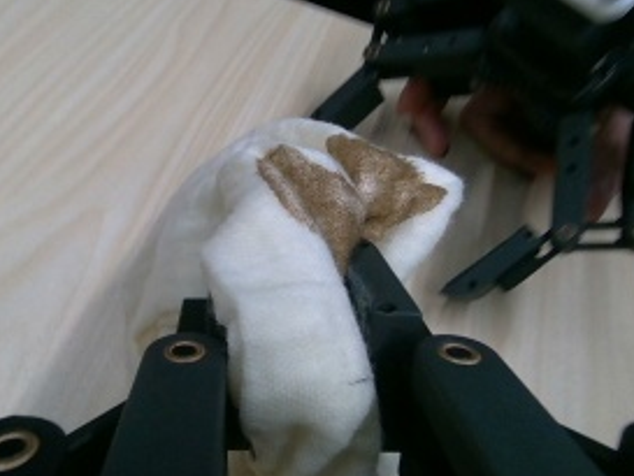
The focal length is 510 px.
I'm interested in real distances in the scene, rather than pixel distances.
Could you work out the distance between pixel (474, 282) and pixel (574, 272)?
Answer: ~8.0 cm
Could you work out the distance between pixel (159, 402) and pixel (314, 40)?
Answer: ~29.0 cm
Could you work out the distance between pixel (47, 356) and pixel (509, 263)?
Answer: ~16.4 cm
In terms of distance to the camera, which is greater: pixel (47, 356) or pixel (49, 240)?
Answer: pixel (49, 240)
what is distance of pixel (314, 40) to the camera
Answer: ~31.3 cm
